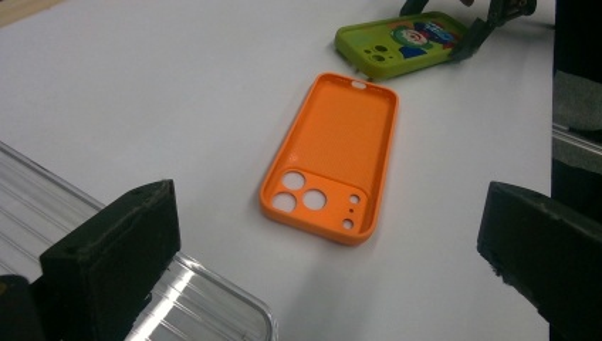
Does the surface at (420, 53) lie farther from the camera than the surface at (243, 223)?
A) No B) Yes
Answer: B
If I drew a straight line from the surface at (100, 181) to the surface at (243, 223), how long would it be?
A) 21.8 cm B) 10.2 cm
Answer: B
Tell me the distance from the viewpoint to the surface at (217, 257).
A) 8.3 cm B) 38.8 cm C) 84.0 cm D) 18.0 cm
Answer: D
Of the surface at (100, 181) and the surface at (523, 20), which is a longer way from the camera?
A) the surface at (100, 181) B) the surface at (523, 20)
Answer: B
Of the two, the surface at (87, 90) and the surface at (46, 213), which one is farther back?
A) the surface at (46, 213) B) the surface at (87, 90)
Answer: B
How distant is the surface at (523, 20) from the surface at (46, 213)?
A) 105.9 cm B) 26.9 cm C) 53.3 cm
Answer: C
